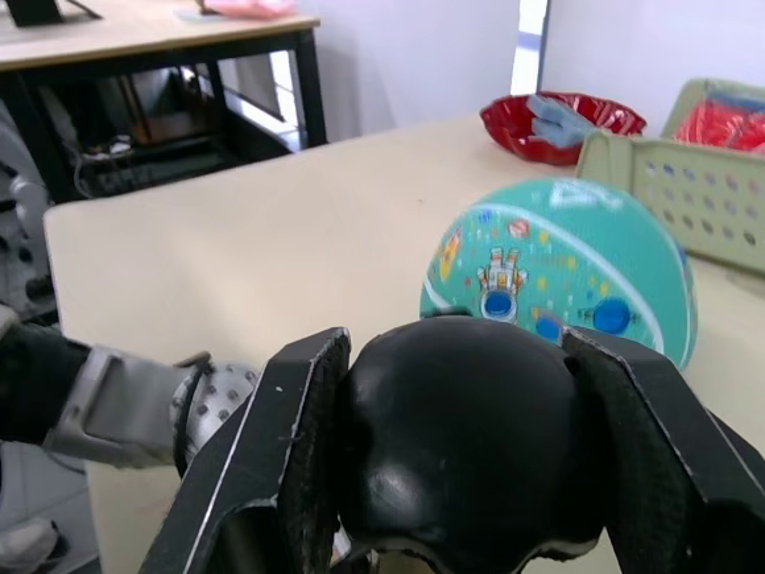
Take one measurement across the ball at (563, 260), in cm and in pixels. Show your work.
Actual size ≈ 13.2 cm
Endpoints: (447, 233), (692, 290)
Size in pixels = √((692 - 447)² + (290 - 233)²) = 252 px
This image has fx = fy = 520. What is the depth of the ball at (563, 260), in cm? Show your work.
Distance = focal length · actual size / size in pixels = 520 · 13.2 / 252 = 27.2 cm
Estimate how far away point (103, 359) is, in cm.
26.7
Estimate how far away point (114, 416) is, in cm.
26.4
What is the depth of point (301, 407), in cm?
6.8
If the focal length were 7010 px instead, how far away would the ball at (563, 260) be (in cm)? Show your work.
Distance = focal length · actual size / size in pixels = 7010 · 13.2 / 252 = 367.2 cm
